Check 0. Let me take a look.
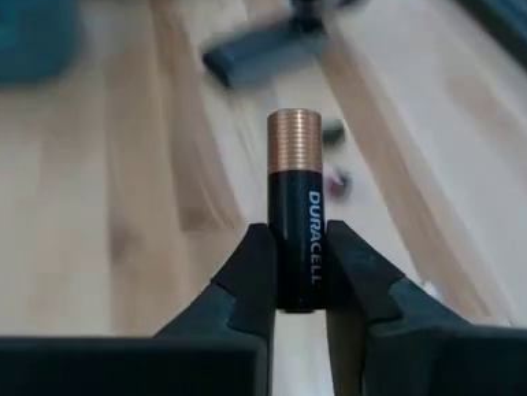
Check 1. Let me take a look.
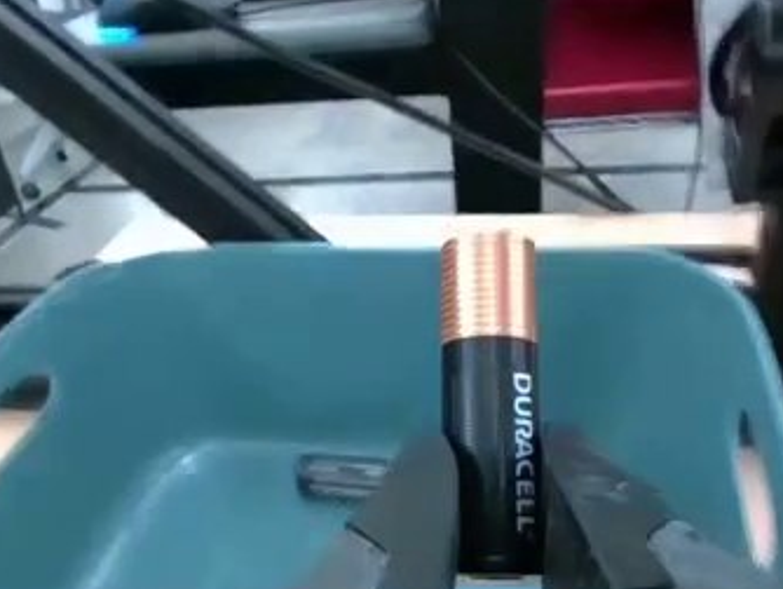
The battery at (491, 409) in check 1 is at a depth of 10.0 centimetres.
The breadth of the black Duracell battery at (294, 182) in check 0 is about 1.3 centimetres.
